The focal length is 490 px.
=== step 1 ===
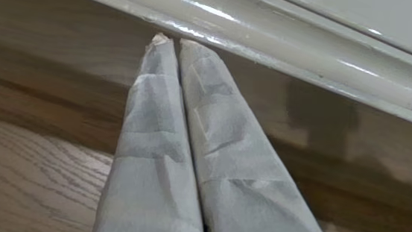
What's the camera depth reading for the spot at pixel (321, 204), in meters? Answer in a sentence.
The photo places the spot at pixel (321, 204) at a depth of 0.858 m.

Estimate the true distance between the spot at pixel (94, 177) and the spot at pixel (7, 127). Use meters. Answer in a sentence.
The estimated distance from the spot at pixel (7, 127) to the spot at pixel (94, 177) is 0.148 m.

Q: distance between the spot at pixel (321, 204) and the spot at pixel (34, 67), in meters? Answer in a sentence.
A straight line from the spot at pixel (321, 204) to the spot at pixel (34, 67) would be 0.525 m long.

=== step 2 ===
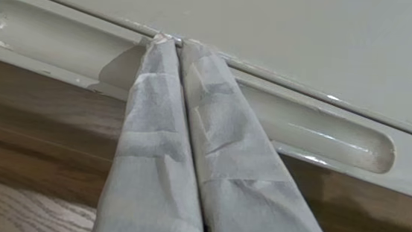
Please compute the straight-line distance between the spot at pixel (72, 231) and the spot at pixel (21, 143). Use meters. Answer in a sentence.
From the spot at pixel (72, 231) to the spot at pixel (21, 143) it is 0.146 m.

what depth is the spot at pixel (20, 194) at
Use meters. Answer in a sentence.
The range from the camera to the spot at pixel (20, 194) is 0.667 m.

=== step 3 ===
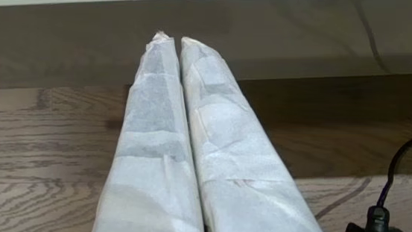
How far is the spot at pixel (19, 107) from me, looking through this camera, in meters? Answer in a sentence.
The distance from the camera to the spot at pixel (19, 107) is 0.849 m.

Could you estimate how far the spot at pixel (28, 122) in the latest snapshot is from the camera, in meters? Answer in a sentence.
The spot at pixel (28, 122) in the latest snapshot sits 0.847 m from the camera.

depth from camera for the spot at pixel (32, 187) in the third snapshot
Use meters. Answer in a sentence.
Along the camera's viewing axis, the spot at pixel (32, 187) in the third snapshot is 0.831 m out.

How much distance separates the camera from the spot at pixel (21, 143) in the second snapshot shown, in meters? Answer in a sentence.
The spot at pixel (21, 143) in the second snapshot shown lies at roughly 0.674 m from the camera.

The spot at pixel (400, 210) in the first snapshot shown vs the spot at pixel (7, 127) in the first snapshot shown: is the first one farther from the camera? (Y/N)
Y

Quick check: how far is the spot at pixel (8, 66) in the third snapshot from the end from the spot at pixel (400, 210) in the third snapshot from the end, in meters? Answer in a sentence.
The direct distance between the spot at pixel (8, 66) in the third snapshot from the end and the spot at pixel (400, 210) in the third snapshot from the end works out to 0.720 m.

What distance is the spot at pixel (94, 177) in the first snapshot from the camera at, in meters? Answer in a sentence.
The z-distance from the camera to the spot at pixel (94, 177) in the first snapshot is 0.712 m.

